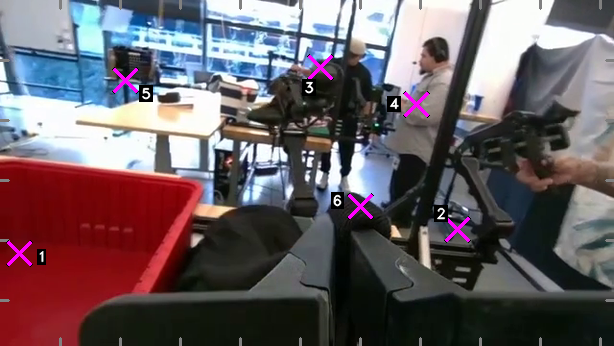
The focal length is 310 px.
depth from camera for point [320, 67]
The camera is 0.74 m from point [320, 67].
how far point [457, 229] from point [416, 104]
About 1.50 m apart.
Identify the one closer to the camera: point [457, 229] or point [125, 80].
Pretty sure it's point [457, 229].
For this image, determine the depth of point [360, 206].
That's 0.10 m.
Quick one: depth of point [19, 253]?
Around 0.67 m.
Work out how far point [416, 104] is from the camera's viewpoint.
Depth: 2.18 m.
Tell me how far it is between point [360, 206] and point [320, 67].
Just about 0.70 m.
